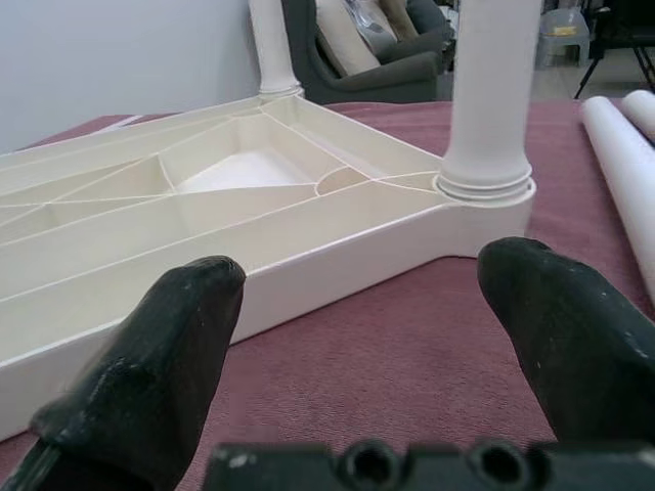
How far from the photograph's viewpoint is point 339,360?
16.9 centimetres

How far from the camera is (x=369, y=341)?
17.6 centimetres

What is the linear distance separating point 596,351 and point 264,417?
0.118 m

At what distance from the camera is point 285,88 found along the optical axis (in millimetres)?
423

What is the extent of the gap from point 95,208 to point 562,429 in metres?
0.260

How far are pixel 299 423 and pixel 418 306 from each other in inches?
3.04

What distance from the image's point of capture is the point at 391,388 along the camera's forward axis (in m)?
0.154

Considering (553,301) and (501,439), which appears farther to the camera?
(501,439)

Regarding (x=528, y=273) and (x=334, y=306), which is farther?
(x=334, y=306)

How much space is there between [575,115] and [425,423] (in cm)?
38.3

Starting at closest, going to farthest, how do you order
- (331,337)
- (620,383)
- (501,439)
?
(620,383)
(501,439)
(331,337)

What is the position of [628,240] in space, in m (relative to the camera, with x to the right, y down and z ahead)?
(0.157, 0.000, 0.216)

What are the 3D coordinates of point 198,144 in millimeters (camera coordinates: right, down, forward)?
(-113, -83, 356)

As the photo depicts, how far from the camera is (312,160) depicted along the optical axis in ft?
1.036

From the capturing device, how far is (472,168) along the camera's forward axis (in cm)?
21.0

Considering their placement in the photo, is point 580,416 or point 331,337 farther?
point 331,337

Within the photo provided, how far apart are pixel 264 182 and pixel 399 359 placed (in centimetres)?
20.1

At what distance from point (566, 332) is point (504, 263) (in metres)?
0.024

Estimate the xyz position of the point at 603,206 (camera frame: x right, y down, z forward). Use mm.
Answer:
(166, -21, 250)

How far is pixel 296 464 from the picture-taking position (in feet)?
0.147

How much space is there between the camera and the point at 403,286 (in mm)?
205

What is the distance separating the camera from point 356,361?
168 mm

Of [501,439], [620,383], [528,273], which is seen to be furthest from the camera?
[501,439]
